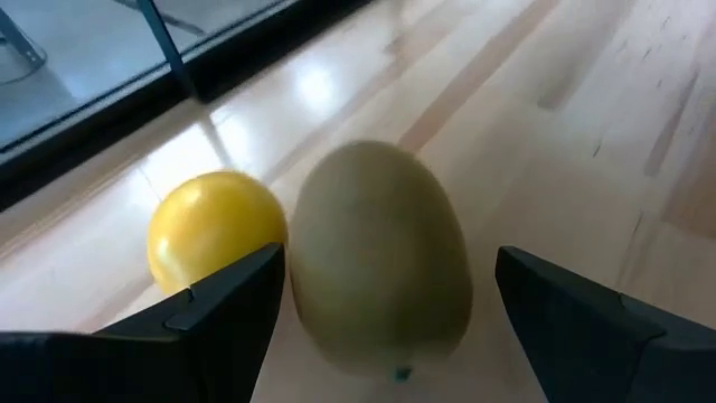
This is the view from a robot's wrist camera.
**Moving the yellow fruit @ (x=213, y=228) away from the photo's centre by pushing: which side is the pusher on, left or right?**
Right

**Gripper's leading side when heading for the yellow fruit @ (x=213, y=228), camera view: right or left?**
Left

